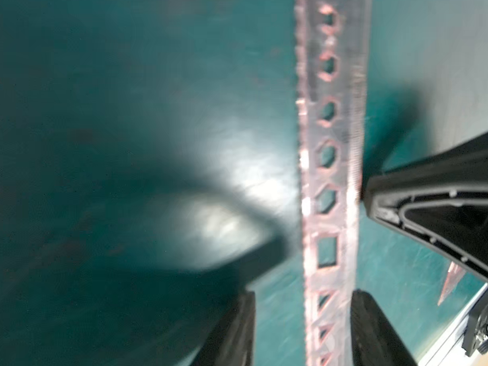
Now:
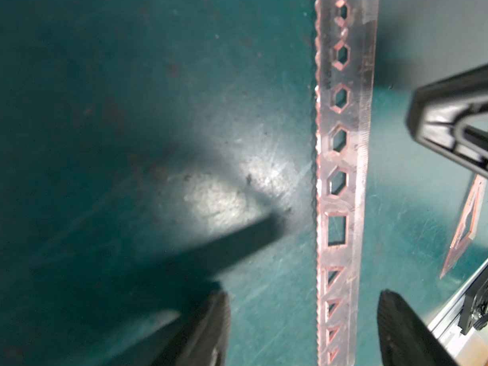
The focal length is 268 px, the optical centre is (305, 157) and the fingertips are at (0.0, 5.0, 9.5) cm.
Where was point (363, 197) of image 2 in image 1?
[356, 216]
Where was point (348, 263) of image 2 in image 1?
[340, 285]
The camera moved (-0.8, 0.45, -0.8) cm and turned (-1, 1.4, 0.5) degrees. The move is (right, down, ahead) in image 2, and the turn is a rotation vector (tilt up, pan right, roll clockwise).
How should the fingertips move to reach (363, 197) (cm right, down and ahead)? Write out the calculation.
In image 1: (356, 216)
Lens distortion: small
Without the rotation = (356, 216) rotated by (1, -1.4, -0.5) degrees = (350, 210)
Parallax in x = 350 - 363 = -13 px
Pixels from centre = 350 - 305 = 45 px
Depth = (focal length · move right - pixels from centre · move ahead) / parallax = (268 · (-0.8) - 45 · (-0.8)) / (-13) = (-214.4 - (-36)) / (-13) = -178.4 / (-13) = 13.7 cm
Right of the camera = (x - centre x) · depth / focal length = (363 - 305) · 13.7 / 268 = 3.0 cm
Down from the camera = (y - centre y) · depth / focal length = (197 - 157) · 13.7 / 268 = 2.0 cm
Offset = (right, down, depth) - fingertips = (3.0, 2.0, 13.7) - (0.0, 5.0, 9.5) = (3.0, -3.0, 4.2) cm
Between the fingers? no
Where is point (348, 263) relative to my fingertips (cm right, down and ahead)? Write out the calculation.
In image 1: (340, 285)
Lens distortion: small
Without the rotation = (340, 285) rotated by (1, -1.4, -0.5) degrees = (334, 279)
Parallax in y = 279 - 263 = 16 px
Pixels from centre = 279 - 157 = 122 px
Depth = (focal length · move down - pixels from centre · move ahead) / parallax = (268 · 0.45 - 122 · (-0.8)) / 16 = (120.6 - (-97.6)) / 16 = 218.2 / 16 = 13.6 cm
Right of the camera ≈ 2.2 cm
Down from the camera ≈ 5.1 cm
Offset = (right, down, depth) - fingertips = (2.2, 5.1, 13.6) - (0.0, 5.0, 9.5) = (2.2, 0.1, 4.1) cm
Between the fingers? no
